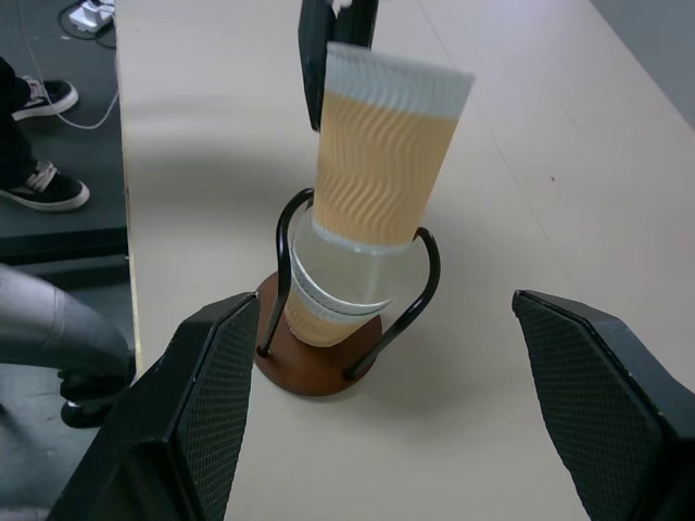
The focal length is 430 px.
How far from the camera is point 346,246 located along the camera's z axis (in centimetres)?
21.5

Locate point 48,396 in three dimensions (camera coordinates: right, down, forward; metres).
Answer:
(-0.646, 0.298, 0.934)

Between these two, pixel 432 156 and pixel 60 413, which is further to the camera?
pixel 60 413

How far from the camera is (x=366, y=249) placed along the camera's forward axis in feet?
0.700

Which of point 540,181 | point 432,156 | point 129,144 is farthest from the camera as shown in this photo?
point 540,181

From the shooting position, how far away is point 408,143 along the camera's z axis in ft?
0.585

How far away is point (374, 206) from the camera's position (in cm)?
19.7

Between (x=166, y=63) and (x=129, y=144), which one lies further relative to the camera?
(x=166, y=63)

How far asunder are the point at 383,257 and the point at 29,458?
1.018m

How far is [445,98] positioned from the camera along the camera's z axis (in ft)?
0.561

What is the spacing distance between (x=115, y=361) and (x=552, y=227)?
2.015 ft

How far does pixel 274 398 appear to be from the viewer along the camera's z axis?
0.302 meters

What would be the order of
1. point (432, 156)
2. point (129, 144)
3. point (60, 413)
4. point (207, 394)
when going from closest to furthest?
point (207, 394), point (432, 156), point (129, 144), point (60, 413)

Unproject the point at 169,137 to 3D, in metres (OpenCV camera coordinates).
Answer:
(-0.156, -0.114, 0.387)

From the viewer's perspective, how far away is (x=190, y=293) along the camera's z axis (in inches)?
12.69

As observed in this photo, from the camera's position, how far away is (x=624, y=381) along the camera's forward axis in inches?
2.62

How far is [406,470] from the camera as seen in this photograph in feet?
0.993

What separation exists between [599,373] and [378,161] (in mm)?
131

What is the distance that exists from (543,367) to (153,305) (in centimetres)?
28.4

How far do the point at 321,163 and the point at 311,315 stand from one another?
0.096 meters

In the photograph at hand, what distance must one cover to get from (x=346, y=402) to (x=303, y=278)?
12.6 centimetres

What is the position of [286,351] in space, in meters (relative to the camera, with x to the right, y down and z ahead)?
(-0.040, 0.065, 0.311)
